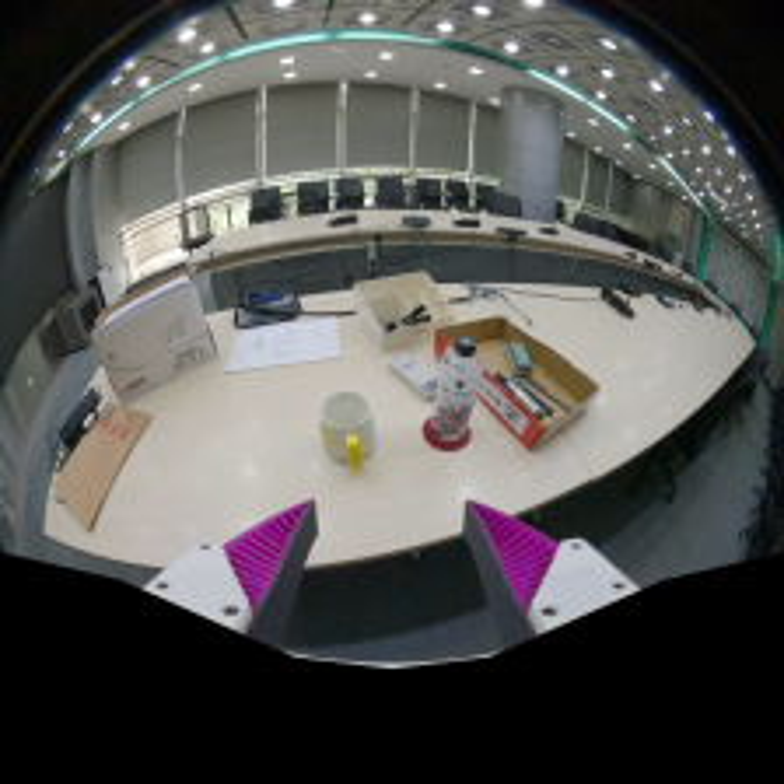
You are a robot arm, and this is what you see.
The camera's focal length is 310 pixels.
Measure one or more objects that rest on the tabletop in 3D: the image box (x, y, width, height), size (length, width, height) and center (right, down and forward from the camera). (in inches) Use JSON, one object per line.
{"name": "white and yellow mug", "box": [318, 392, 56, 80], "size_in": [5.1, 3.2, 3.3], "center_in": [-2.8, 2.9, 19.4]}

